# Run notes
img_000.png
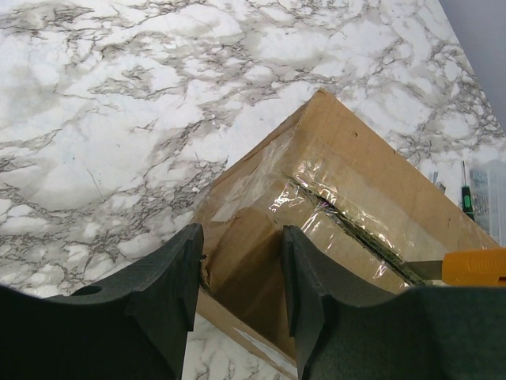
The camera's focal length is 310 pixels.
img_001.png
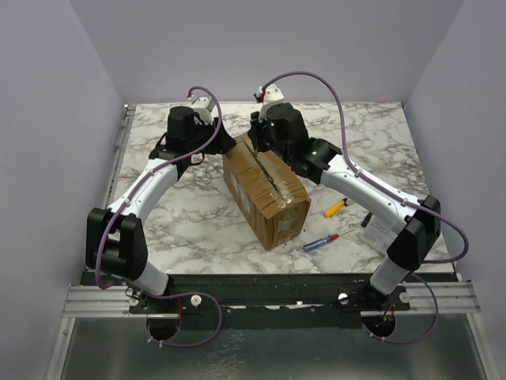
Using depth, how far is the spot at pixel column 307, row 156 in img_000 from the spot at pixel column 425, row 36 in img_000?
60.1 centimeters
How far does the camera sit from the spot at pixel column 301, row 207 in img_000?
15.5 centimeters
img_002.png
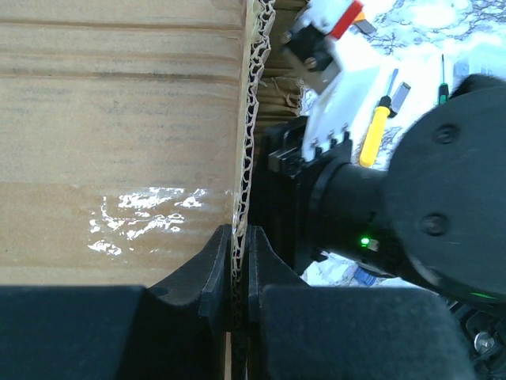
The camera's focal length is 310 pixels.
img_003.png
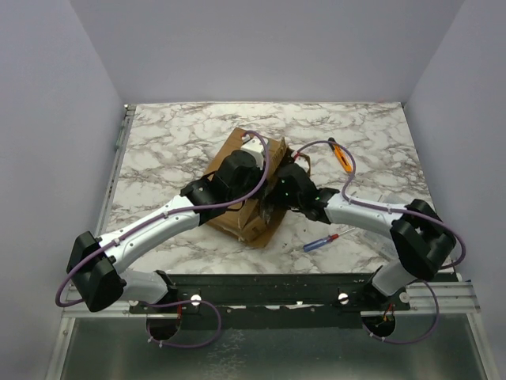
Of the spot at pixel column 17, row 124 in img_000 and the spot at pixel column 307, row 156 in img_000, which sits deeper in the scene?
The spot at pixel column 17, row 124 in img_000
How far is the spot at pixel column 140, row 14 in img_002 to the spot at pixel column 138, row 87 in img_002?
5.4 centimeters
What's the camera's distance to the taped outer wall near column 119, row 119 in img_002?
21.7 centimeters
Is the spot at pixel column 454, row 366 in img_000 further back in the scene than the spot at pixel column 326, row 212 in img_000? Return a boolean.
False
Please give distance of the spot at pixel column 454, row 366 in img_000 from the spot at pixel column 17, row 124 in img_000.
37.2 centimeters
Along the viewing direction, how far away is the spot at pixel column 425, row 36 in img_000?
59.5 centimeters
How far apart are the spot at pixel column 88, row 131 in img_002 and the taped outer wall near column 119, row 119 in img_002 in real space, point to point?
2.5 centimeters
